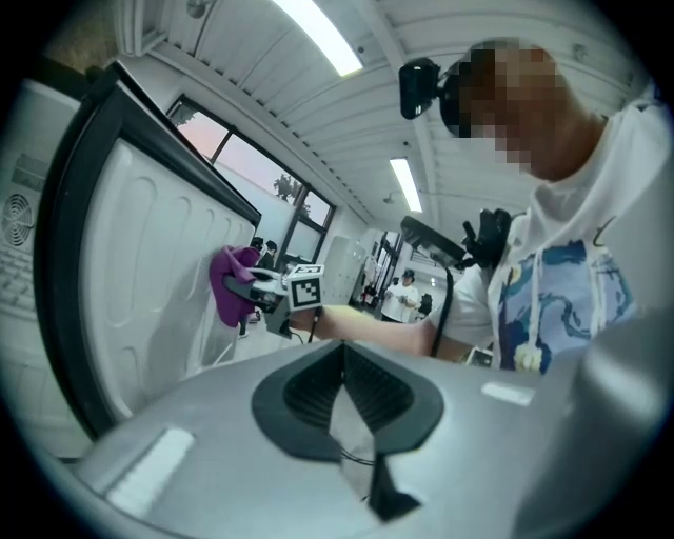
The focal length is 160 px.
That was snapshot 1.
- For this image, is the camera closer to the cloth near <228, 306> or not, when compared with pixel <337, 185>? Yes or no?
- yes
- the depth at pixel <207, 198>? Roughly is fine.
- 7 in
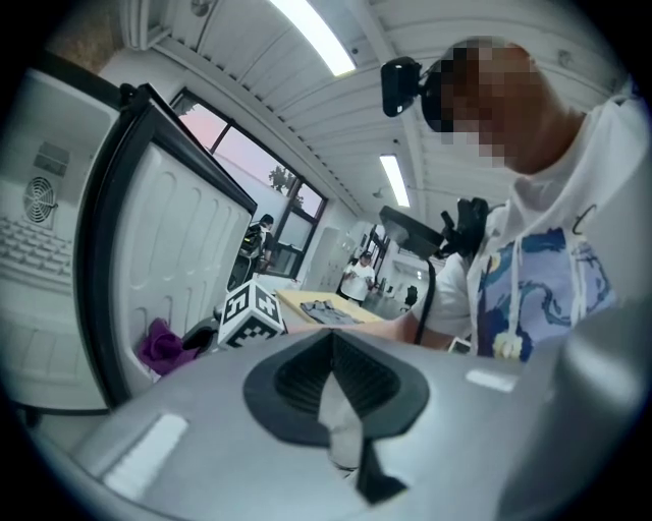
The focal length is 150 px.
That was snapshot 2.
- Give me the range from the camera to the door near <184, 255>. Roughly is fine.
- 8 in
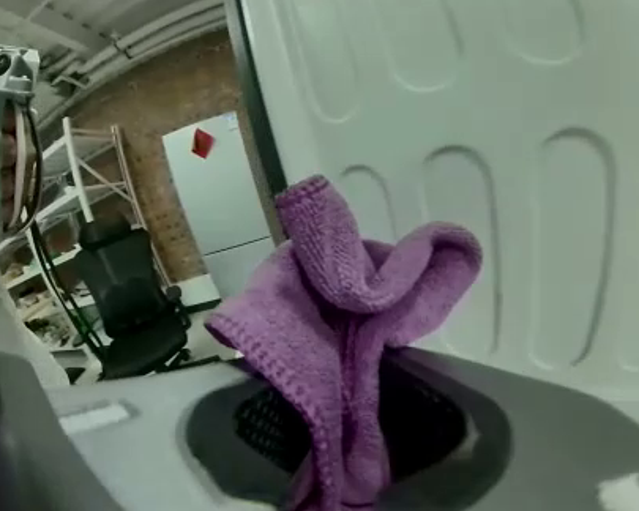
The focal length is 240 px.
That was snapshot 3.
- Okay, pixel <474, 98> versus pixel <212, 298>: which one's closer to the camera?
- pixel <474, 98>
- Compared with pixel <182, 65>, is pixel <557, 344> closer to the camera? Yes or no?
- yes
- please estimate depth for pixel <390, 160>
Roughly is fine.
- 5 in
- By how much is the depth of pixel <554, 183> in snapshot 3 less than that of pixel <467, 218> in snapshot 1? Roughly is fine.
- 78 in
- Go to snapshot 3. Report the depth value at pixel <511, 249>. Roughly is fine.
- 4 in
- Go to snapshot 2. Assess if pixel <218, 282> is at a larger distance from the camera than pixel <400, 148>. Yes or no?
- no
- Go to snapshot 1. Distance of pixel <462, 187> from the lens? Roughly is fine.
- 60 in
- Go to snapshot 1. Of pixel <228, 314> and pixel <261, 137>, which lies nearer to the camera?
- pixel <228, 314>
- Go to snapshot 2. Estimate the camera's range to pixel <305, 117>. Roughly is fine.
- 58 in
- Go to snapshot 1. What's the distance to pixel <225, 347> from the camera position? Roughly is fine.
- 13 in
